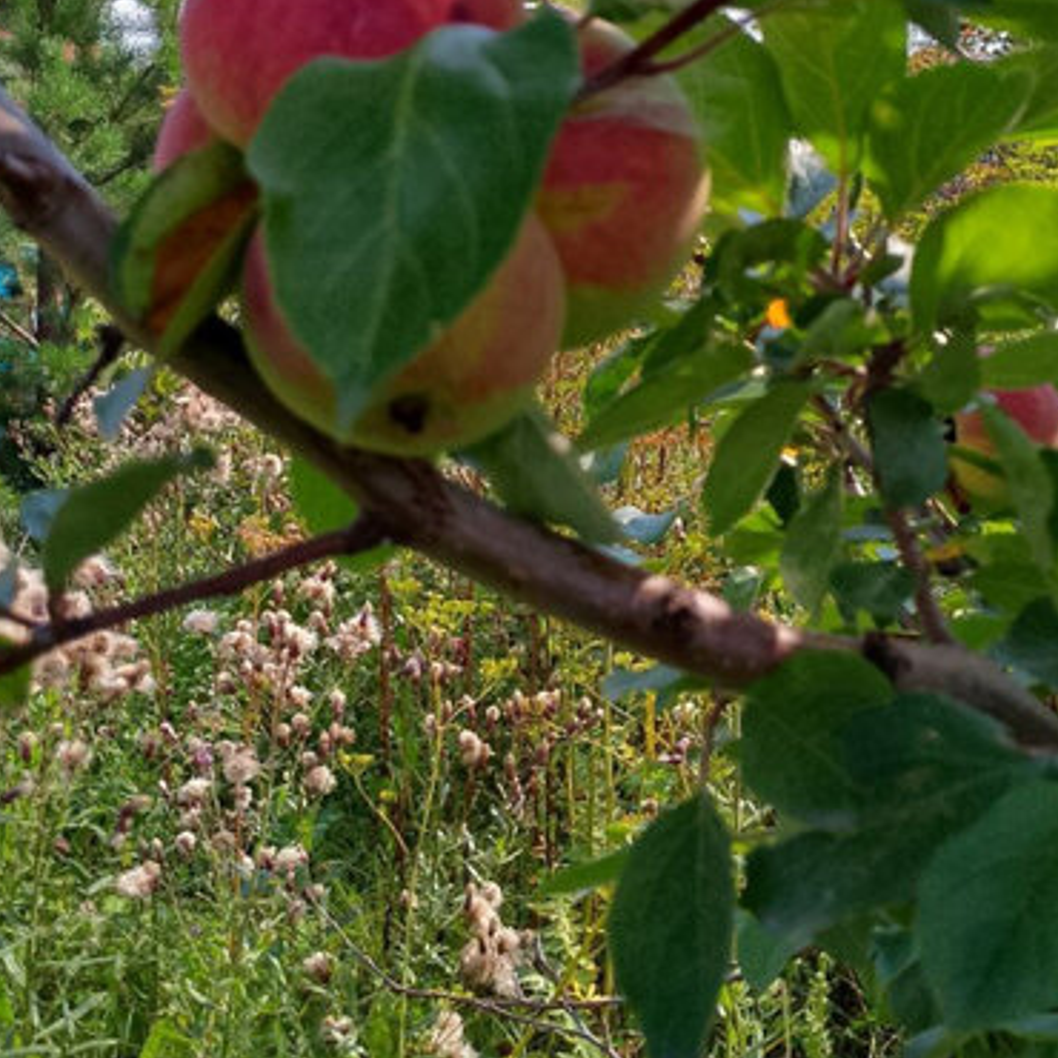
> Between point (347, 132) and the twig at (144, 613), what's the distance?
15.7 centimeters
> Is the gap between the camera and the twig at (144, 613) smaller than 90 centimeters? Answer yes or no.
yes
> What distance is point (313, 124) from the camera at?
40.7 centimeters
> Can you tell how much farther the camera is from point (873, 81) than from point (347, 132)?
21.3 centimeters
